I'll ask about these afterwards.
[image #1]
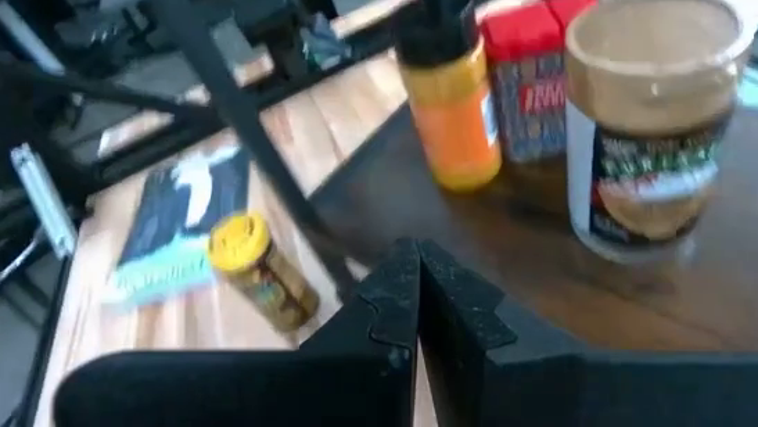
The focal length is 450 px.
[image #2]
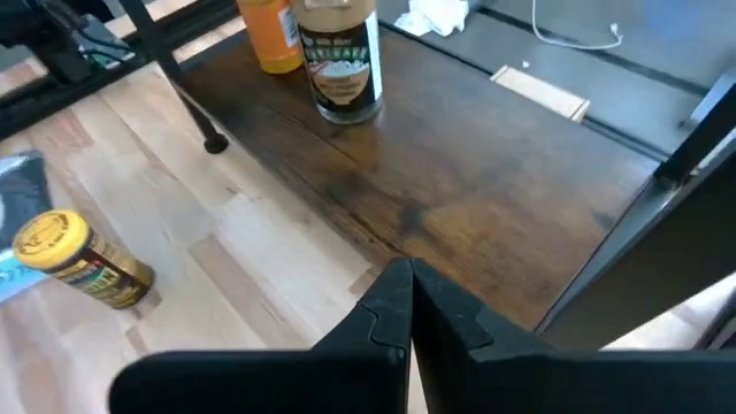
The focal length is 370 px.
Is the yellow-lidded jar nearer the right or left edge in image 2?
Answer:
Left.
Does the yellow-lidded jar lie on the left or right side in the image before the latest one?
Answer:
Left.
